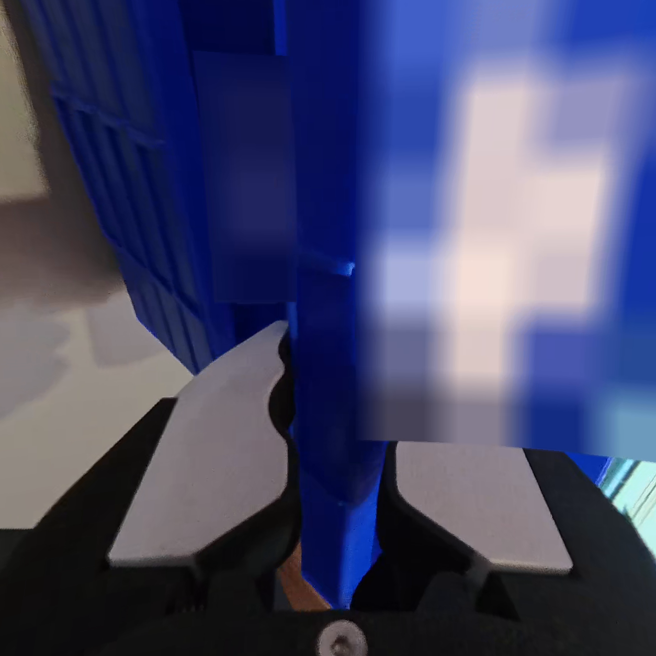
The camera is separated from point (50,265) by 26.2 cm.
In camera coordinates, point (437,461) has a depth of 7.8 cm.
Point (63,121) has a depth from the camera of 21.4 cm.
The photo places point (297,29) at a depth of 7.8 cm.
